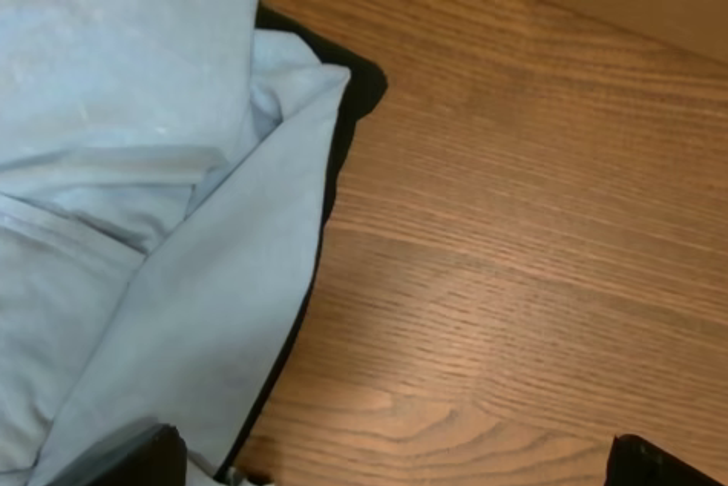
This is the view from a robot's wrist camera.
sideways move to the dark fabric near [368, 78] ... left: 17 millimetres
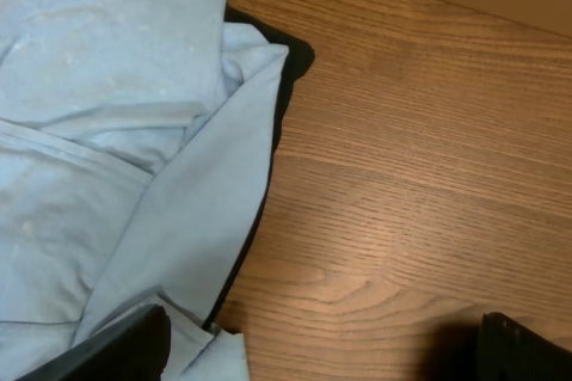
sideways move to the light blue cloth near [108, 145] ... left: 160 millimetres
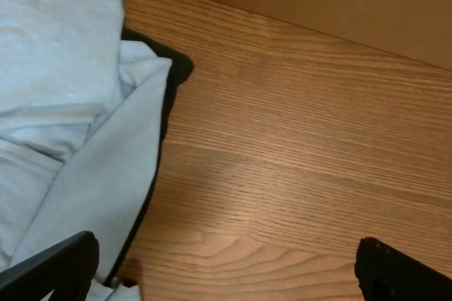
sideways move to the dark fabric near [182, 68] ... left: 49 millimetres
